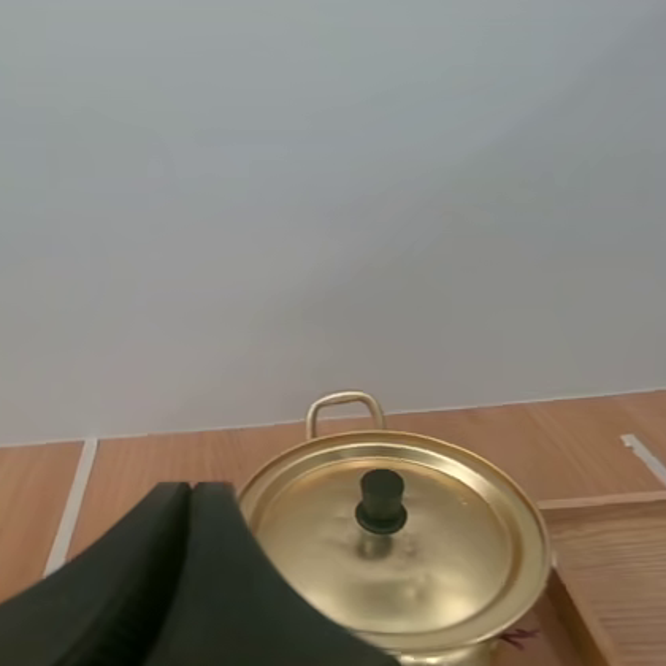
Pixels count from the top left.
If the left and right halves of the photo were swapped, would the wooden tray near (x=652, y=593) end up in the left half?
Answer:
yes
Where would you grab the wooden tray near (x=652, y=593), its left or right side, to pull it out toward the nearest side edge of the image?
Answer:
right
